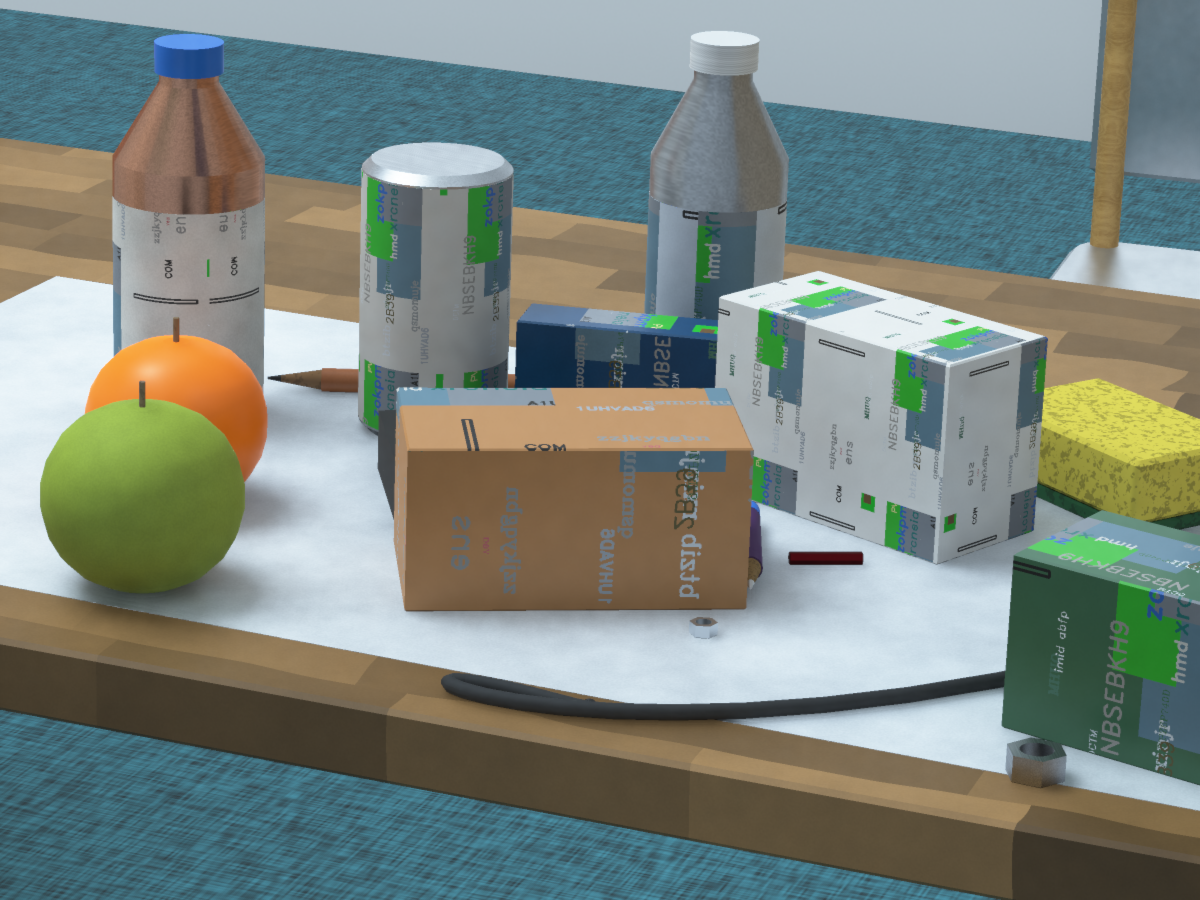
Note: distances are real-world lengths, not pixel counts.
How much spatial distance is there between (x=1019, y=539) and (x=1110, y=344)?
0.295 meters

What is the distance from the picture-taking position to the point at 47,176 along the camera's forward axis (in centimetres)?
213.0

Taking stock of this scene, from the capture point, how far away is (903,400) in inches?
62.47

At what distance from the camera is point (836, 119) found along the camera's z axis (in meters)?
6.256

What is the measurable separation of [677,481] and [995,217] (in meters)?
4.249

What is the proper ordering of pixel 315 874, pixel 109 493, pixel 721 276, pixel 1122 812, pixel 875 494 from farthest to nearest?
pixel 315 874 > pixel 721 276 > pixel 875 494 > pixel 109 493 > pixel 1122 812

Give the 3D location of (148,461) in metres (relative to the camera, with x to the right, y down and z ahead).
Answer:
(-0.172, 0.004, 1.494)

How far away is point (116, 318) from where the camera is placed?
5.637ft

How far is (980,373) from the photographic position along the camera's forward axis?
158.1 centimetres

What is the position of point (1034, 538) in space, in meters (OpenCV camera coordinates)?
(0.180, 0.037, 1.628)

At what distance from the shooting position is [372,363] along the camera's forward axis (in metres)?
1.712

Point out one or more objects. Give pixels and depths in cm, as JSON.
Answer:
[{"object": "box", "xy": [571, 499], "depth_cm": 151.4}, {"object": "sponge", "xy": [1118, 455], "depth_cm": 162.9}]

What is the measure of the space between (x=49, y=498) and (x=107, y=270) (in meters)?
0.466

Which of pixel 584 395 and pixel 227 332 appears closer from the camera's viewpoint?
pixel 584 395

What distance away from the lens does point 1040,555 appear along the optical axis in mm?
1408

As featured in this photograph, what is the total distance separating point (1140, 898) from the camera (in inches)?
52.76

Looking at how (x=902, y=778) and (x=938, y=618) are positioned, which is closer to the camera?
(x=902, y=778)

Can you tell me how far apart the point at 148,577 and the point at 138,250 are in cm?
23.3
